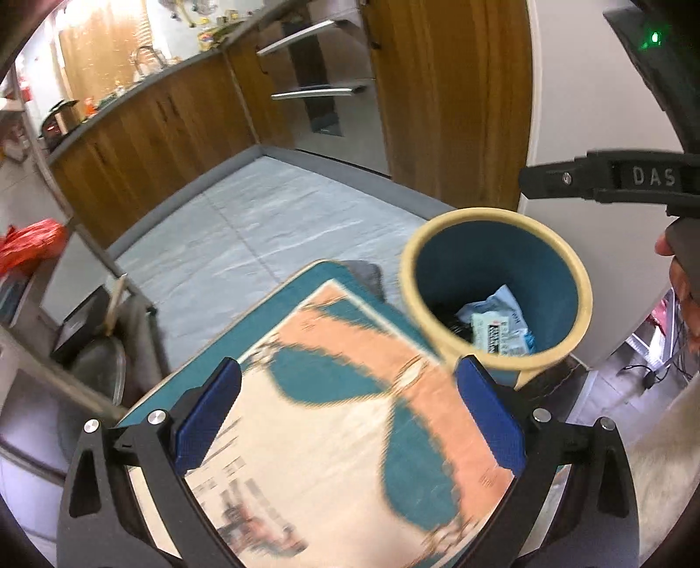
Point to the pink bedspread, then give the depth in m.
no pink bedspread in this image
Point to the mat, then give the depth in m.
332,419, 0.25 meters
